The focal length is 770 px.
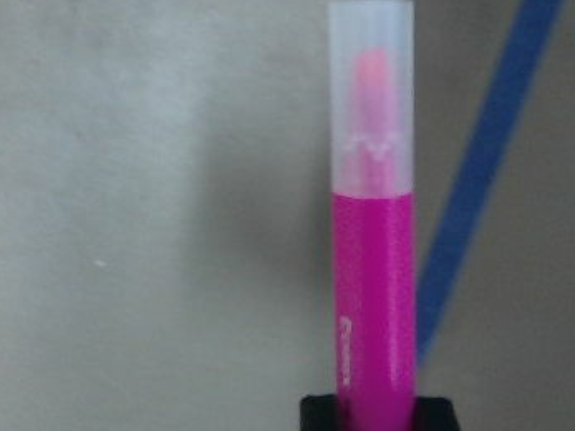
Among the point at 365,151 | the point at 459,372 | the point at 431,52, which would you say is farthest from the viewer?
the point at 459,372

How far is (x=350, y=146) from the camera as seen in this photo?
0.15 metres

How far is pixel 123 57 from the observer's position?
18.7cm

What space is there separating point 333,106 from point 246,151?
0.149ft

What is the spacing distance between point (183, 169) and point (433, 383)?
3.57 inches

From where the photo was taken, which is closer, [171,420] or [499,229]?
[499,229]

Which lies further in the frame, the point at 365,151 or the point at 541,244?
the point at 541,244

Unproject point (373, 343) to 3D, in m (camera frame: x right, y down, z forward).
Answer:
(0.017, 0.025, 0.149)

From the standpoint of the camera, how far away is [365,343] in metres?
0.15

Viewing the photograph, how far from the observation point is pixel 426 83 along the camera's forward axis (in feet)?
0.62

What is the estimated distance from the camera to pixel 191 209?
19.9 cm

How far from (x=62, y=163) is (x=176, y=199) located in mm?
30

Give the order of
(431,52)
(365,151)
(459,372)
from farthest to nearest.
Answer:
(459,372) → (431,52) → (365,151)

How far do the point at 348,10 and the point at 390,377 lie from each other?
7.2cm

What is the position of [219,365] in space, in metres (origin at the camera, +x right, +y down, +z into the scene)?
(-0.018, 0.041, 0.214)

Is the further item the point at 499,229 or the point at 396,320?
the point at 499,229

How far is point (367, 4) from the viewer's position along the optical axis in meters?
0.15

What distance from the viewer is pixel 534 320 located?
0.683ft

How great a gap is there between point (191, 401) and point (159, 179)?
65 millimetres

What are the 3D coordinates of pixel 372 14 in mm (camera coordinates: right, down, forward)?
(16, -39, 148)

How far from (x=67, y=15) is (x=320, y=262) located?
88 mm

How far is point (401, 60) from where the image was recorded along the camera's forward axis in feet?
0.49

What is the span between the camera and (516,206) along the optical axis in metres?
0.20
